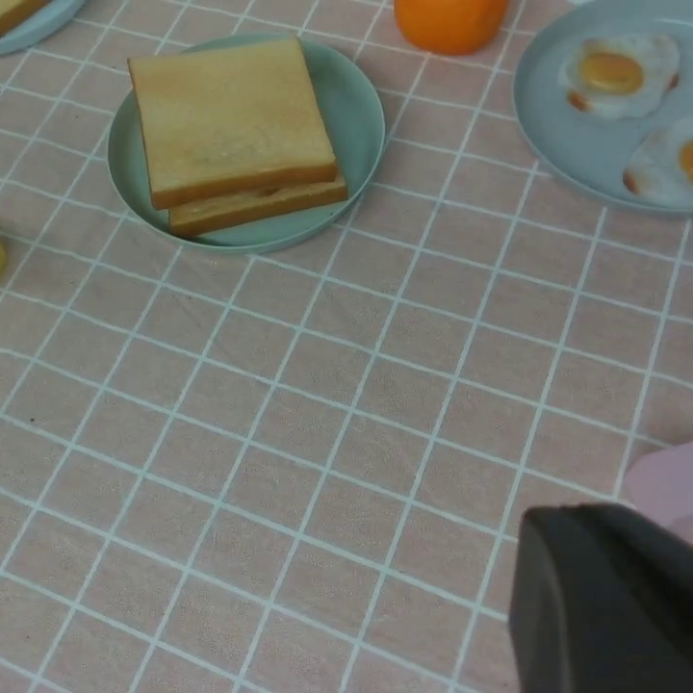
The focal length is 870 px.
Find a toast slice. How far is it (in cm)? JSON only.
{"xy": [234, 128], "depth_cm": 54.9}
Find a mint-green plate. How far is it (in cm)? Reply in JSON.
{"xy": [349, 102], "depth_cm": 60.2}
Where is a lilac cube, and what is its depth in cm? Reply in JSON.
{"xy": [683, 492], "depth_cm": 42.2}
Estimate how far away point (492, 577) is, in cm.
44.9
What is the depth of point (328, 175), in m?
0.545
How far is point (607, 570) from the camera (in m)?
0.093
